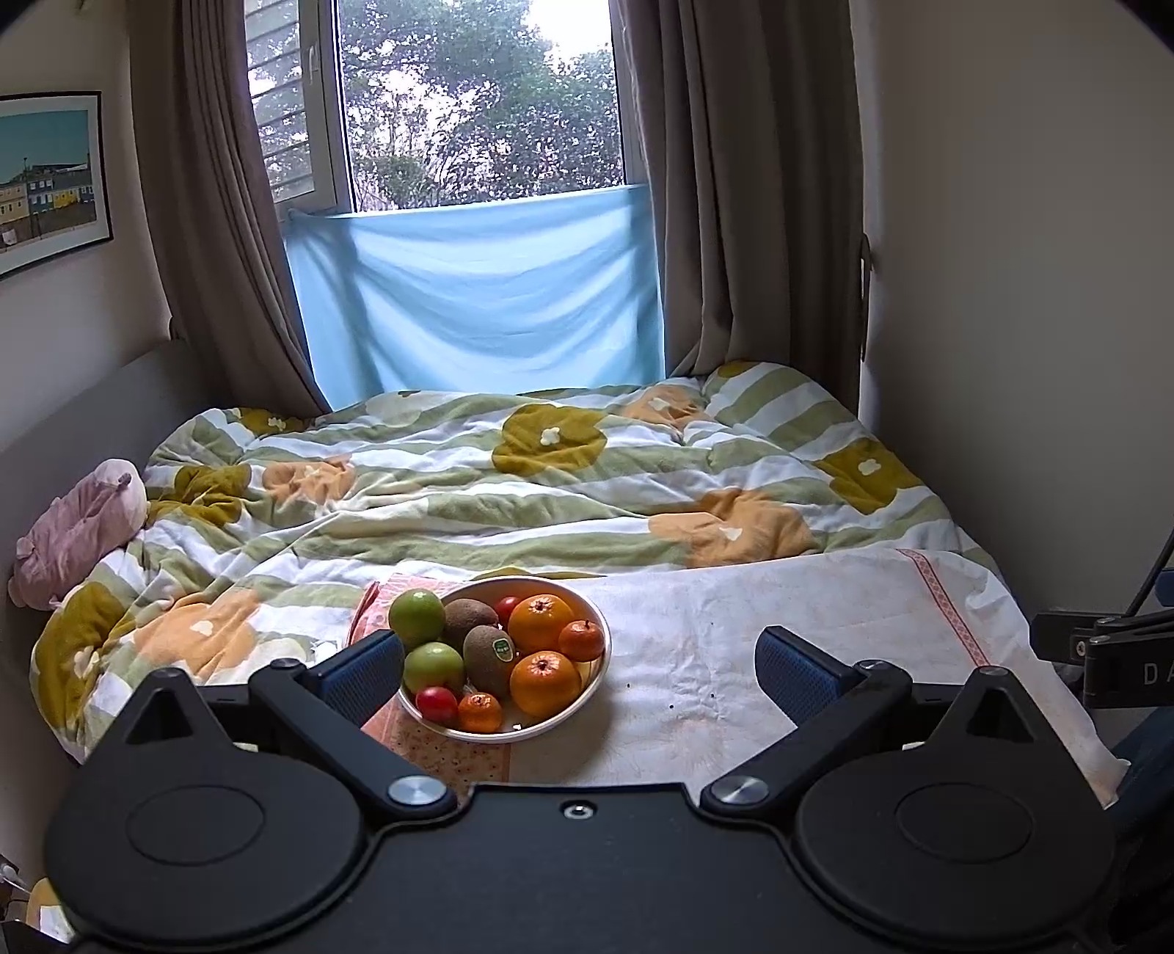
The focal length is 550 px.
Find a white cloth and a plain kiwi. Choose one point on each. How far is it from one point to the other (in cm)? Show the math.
White cloth: at (679, 707), depth ≈ 43.7 cm
Plain kiwi: at (491, 657), depth ≈ 44.4 cm
Difference across the image ≈ 16.3 cm
Depth difference = 44.4 − 43.7 = 0.7 cm
Straight-line distance = √(difference across the image² + depth difference²) = √(16.3² + 0.7²) = 16.3 cm
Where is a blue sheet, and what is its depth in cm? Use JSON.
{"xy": [515, 296], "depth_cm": 155.3}
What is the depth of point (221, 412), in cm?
131.7
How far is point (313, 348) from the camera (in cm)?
155.9
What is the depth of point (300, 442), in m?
1.35
